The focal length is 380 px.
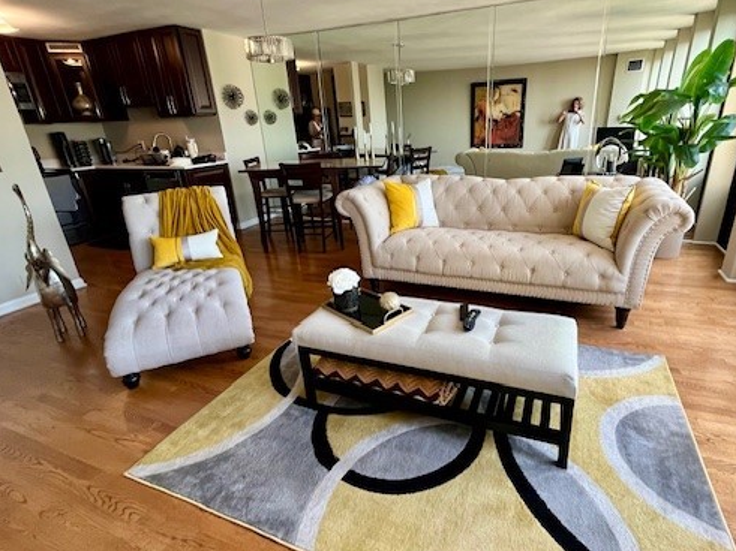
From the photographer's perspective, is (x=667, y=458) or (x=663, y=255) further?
(x=663, y=255)

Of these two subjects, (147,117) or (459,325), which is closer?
(459,325)

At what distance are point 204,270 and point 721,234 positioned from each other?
4.59 metres

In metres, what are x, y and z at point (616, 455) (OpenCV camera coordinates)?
(0.98, 0.70, 1.40)

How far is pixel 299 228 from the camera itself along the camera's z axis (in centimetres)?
429

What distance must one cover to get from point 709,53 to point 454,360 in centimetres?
303

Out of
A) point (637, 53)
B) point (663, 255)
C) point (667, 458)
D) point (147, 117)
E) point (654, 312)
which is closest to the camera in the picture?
point (667, 458)

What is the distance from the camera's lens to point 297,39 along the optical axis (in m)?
4.91

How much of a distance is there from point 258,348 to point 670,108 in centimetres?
336

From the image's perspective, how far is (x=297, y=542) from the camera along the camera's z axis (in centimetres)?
128

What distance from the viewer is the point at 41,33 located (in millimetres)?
4469

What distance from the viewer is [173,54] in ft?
14.3

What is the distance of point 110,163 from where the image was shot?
5.33 metres

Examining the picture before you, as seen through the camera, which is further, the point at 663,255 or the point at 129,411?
the point at 663,255

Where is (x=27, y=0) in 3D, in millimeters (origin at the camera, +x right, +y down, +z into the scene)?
(-2795, -2300, 3387)

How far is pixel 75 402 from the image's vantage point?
212 cm

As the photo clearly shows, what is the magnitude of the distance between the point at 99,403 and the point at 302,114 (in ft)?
19.6

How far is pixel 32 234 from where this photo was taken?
2.61 meters

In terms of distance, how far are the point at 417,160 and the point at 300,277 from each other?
2511 mm

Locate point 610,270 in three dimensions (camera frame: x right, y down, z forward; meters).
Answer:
(1.46, -0.03, 2.12)

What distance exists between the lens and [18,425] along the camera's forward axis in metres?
2.00

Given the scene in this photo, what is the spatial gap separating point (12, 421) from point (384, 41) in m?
5.05

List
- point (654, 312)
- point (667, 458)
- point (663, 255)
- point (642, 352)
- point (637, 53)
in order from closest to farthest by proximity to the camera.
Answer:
point (667, 458)
point (642, 352)
point (654, 312)
point (663, 255)
point (637, 53)
